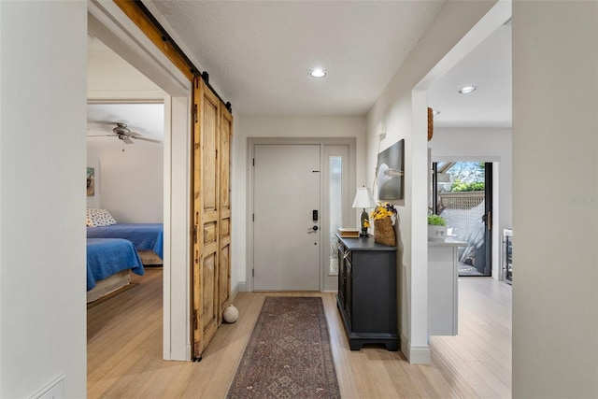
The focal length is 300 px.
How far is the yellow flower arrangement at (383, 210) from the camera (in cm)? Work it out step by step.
Opposite edges: (370, 214), (396, 211)
True size ~ 25.2 cm
Apparent size = sqrt((396 - 370)**2 + (214 - 211)**2) = 26 px
Depth = focal length * true size / apparent size = 300 * 25.2 / 26 = 290.8 cm
